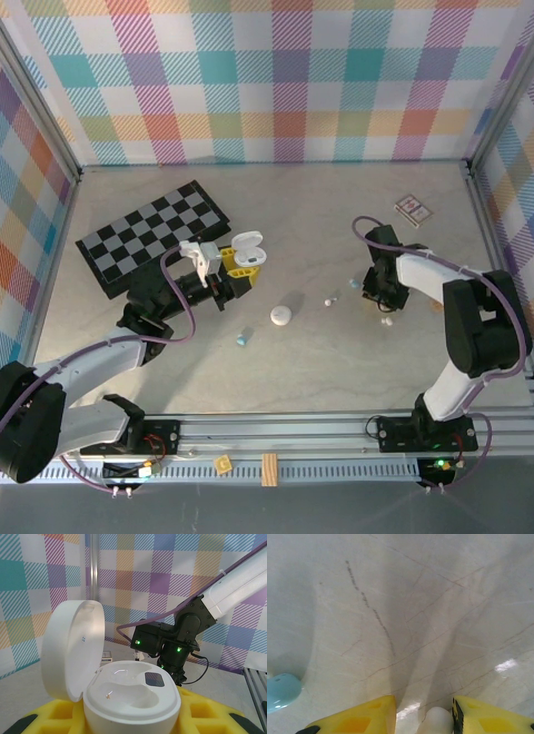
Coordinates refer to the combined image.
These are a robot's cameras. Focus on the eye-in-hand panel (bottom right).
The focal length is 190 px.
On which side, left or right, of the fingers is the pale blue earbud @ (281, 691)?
left
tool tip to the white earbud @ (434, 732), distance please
1.3cm
